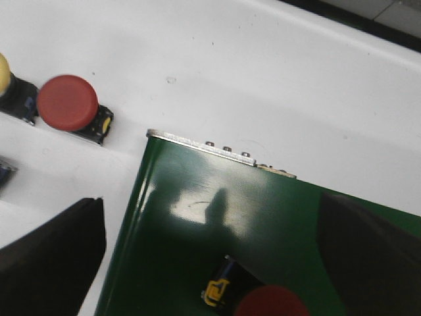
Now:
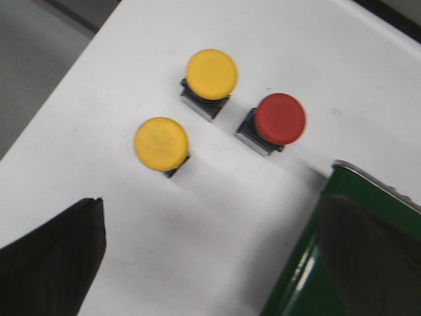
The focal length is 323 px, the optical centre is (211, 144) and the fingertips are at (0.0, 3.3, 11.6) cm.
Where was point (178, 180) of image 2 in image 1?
[12, 198]
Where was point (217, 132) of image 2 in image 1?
[45, 134]
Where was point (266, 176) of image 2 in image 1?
[110, 166]
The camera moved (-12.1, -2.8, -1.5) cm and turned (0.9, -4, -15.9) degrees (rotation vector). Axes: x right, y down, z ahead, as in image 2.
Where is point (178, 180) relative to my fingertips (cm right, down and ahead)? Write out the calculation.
Match in image 1: (12, 198)
Lens distortion: small
With the camera's turn undone = (12, 198) rotated by (-0.9, 4, 15.9) degrees = (34, 149)
Shift in x = 34 - 178 = -144 px
Pixels from centre = 34 - 211 = -177 px
Depth = (focal length * move right - pixels from centre * move ahead) / shift = (323 * (-12.1) - (-177) * (-1.5)) / (-144) = (-3908.3 - 265.5) / (-144) = -4173.8 / (-144) = 29.0 cm
Right of the camera = (x - centre x) * depth / focal length = (178 - 211) * 29.0 / 323 = -3.0 cm
Down from the camera = (y - centre y) * depth / focal length = (180 - 144) * 29.0 / 323 = 3.2 cm
Offset = (right, down, depth) - fingertips = (-3.0, 3.2, 29.0) - (0.0, 3.3, 11.6) = (-3.0, -0.1, 17.4) cm
Would the fingertips close on that exact spot? no
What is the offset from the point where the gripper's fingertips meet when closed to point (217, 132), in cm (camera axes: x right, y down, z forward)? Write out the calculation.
Match in image 1: (45, 134)
Lens distortion: small
With the camera's turn undone = (45, 134) rotated by (-0.9, 4, 15.9) degrees = (80, 99)
Shift in x = 80 - 217 = -137 px
Pixels from centre = 80 - 211 = -131 px
Depth = (focal length * move right - pixels from centre * move ahead) / shift = (323 * (-12.1) - (-131) * (-1.5)) / (-137) = (-3908.3 - 196.5) / (-137) = -4104.8 / (-137) = 30.0 cm
Right of the camera = (x - centre x) * depth / focal length = (217 - 211) * 30.0 / 323 = 0.6 cm
Down from the camera = (y - centre y) * depth / focal length = (132 - 144) * 30.0 / 323 = -1.1 cm
Offset = (right, down, depth) - fingertips = (0.6, -1.1, 30.0) - (0.0, 3.3, 11.6) = (0.6, -4.4, 18.4) cm
Would the fingertips close on that exact spot? no
